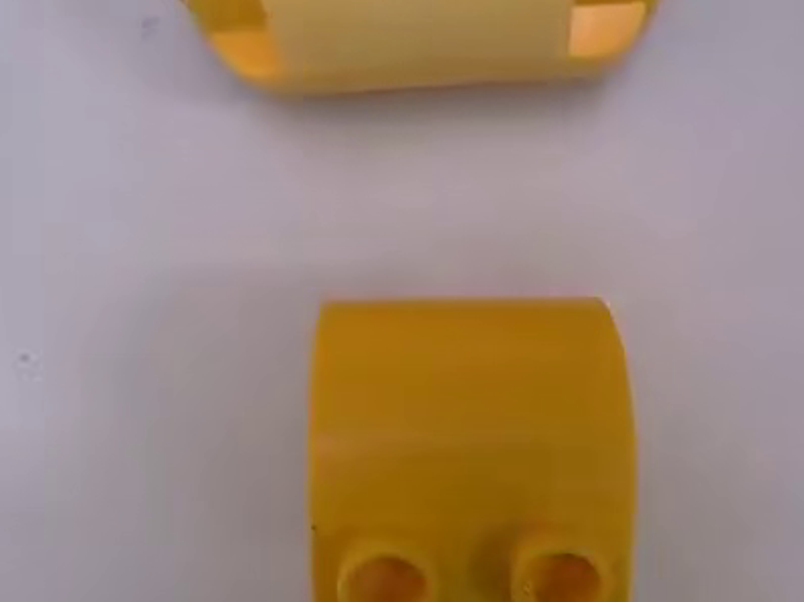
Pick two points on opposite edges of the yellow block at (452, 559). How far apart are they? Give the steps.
Real span ≈ 3.1 cm
Edge pixels: (310, 559), (631, 559)
Apparent span = 631 - 310 = 321 px
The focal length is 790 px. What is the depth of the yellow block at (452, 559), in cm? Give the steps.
Distance = focal length * real span / apparent span = 790 * 3.1 / 321 = 7.6 cm
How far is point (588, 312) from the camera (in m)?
0.084
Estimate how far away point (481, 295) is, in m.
0.113
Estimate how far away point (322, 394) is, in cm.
7.5
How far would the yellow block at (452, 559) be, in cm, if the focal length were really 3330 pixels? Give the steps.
Distance = focal length * real span / apparent span = 3330 * 3.1 / 321 = 32.2 cm
